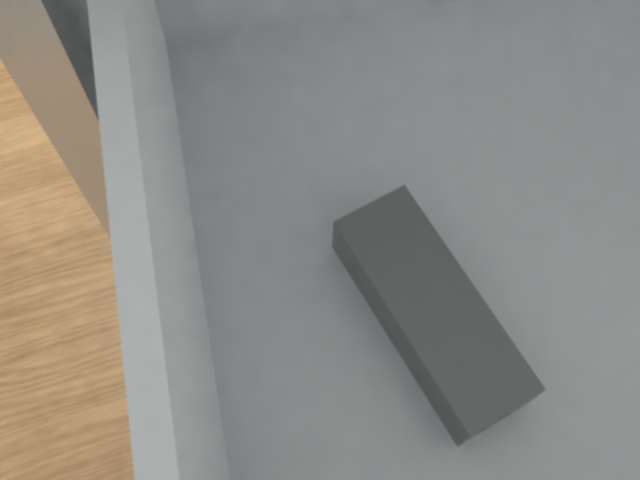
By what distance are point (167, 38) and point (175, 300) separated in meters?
0.16

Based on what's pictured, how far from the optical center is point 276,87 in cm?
30.8

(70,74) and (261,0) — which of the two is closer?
(70,74)

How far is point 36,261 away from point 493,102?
0.46 m

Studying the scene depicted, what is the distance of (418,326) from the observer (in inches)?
9.69

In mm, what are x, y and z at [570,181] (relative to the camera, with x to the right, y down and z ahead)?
(95, -22, 292)

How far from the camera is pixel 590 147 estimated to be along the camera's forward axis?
29.8cm

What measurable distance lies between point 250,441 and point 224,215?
0.08 metres

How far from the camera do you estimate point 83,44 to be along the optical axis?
0.23 m

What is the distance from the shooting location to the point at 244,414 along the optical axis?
0.26 meters

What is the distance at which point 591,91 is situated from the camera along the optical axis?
0.31m

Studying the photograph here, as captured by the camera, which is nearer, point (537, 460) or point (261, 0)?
point (537, 460)

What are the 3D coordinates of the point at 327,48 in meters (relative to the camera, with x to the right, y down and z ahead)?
(0.003, -0.078, 0.315)

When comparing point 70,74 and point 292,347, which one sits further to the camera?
point 292,347

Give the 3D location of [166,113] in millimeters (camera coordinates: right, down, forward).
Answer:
(-51, -42, 256)

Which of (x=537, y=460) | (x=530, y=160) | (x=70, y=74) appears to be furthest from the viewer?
(x=530, y=160)

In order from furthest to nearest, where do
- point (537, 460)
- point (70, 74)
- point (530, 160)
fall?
point (530, 160) > point (537, 460) > point (70, 74)

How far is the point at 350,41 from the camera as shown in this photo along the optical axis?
31.7 centimetres

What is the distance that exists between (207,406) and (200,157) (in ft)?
0.36

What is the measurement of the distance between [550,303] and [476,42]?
114mm

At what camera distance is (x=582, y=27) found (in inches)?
12.62

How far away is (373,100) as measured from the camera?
0.31m

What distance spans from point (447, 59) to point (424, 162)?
49mm
